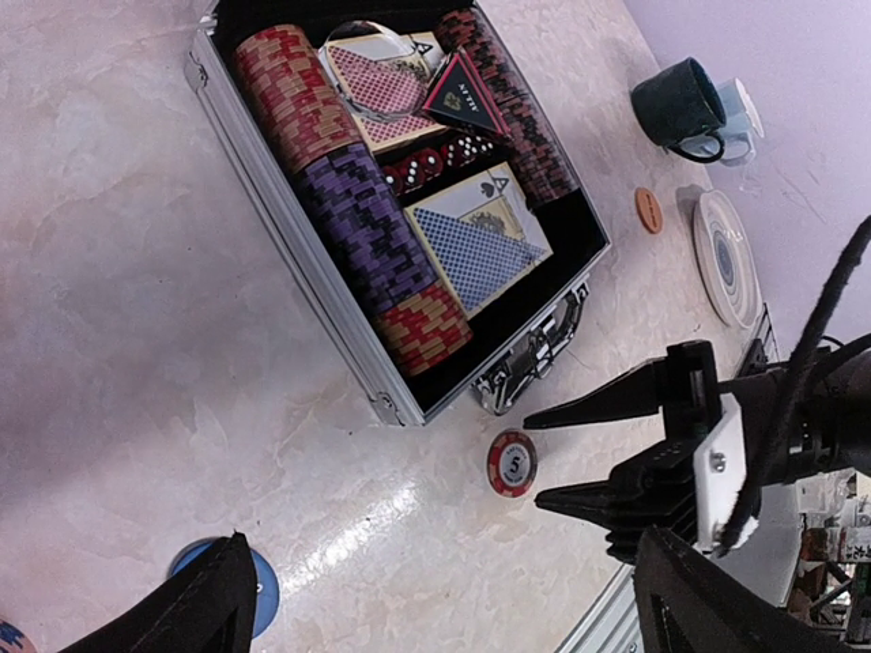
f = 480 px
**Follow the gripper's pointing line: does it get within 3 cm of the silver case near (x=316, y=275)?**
no

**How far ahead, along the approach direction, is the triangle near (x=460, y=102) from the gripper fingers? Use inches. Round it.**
The triangle near (x=460, y=102): 9 in.

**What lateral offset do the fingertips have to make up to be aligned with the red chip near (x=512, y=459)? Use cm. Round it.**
Approximately 4 cm right.

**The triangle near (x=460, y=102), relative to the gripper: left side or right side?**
Confirmed: right.

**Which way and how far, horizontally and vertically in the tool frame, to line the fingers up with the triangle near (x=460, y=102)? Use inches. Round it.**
Move the gripper 1 in right and 4 in up.

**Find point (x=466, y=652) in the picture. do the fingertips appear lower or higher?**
In the picture, the fingertips appear higher than point (x=466, y=652).

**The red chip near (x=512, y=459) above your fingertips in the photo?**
Yes.

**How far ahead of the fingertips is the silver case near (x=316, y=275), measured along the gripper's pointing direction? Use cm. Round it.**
It's 13 cm.

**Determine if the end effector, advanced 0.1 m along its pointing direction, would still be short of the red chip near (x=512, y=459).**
yes

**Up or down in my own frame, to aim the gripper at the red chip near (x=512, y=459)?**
To aim directly at the red chip near (x=512, y=459), the end effector must shift, in its own frame, down.

